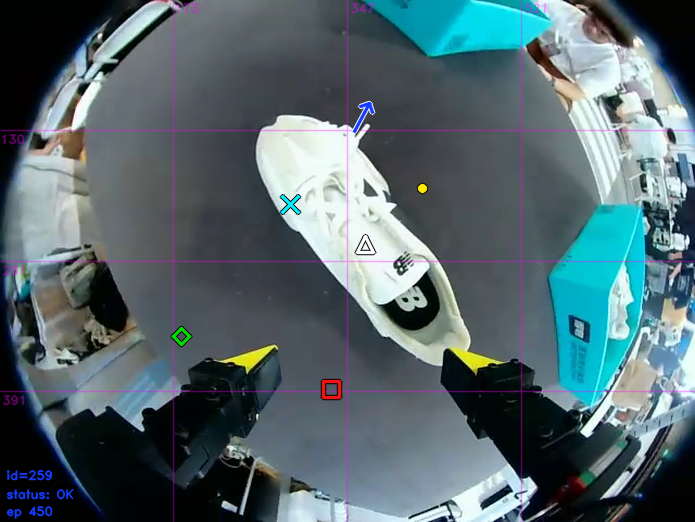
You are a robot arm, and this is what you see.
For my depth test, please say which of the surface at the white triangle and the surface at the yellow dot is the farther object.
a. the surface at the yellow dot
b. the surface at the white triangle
a
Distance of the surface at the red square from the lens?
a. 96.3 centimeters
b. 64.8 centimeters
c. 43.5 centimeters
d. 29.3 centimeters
d
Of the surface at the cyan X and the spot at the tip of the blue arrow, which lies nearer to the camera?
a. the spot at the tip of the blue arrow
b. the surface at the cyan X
b
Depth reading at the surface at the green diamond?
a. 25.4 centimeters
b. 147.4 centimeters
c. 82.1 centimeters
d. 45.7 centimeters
a
